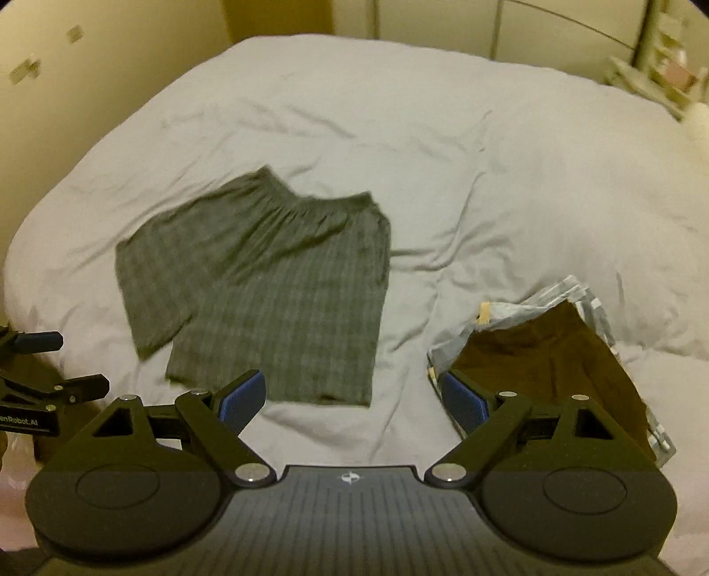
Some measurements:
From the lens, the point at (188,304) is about 449 mm away.
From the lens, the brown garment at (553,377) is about 340 mm away.
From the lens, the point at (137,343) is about 423 mm away.
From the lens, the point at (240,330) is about 425 mm away.
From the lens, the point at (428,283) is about 483 mm away.
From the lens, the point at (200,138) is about 695 mm away.
